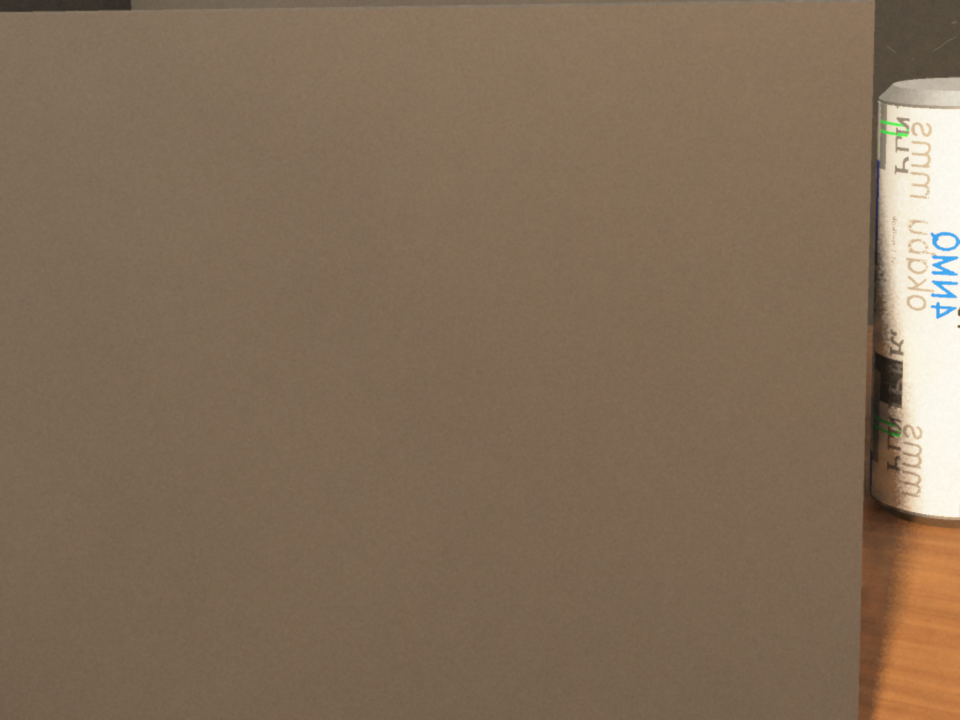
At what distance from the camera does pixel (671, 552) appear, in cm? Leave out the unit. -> 40.6
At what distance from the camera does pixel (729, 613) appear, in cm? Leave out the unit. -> 40.7
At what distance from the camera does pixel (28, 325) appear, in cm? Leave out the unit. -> 41.8
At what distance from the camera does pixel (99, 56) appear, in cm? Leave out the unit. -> 40.2
